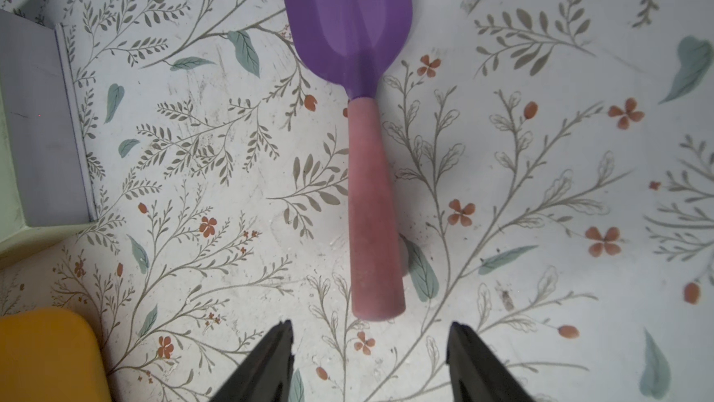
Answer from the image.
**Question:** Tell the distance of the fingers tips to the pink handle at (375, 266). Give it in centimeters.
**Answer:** 3.3 centimetres

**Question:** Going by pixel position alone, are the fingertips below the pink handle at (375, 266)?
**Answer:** yes

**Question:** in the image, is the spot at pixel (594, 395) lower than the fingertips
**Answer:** yes

